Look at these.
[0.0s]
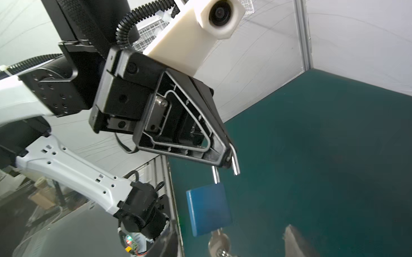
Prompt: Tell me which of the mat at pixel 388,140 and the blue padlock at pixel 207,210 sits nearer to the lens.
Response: The blue padlock.

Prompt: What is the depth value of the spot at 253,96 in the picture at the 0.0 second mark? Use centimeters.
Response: 80.9 centimetres.

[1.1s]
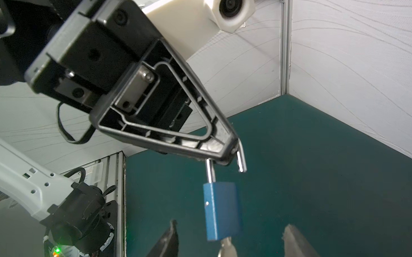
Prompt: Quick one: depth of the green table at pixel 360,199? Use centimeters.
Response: 38.6 centimetres.

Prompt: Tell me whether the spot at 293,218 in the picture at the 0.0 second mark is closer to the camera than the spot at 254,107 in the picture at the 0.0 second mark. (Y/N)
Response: Y.

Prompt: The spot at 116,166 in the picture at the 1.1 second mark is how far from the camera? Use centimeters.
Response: 67.7 centimetres.

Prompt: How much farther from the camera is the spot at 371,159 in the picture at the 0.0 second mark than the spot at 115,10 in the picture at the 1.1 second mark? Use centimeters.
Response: 28.7 centimetres.

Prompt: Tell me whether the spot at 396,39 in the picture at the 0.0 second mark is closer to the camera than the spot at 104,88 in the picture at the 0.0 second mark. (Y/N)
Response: N.

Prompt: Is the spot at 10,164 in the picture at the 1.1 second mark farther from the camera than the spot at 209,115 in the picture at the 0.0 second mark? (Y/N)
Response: Y.

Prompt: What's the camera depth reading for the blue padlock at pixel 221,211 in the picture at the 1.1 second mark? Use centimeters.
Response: 8.9 centimetres.

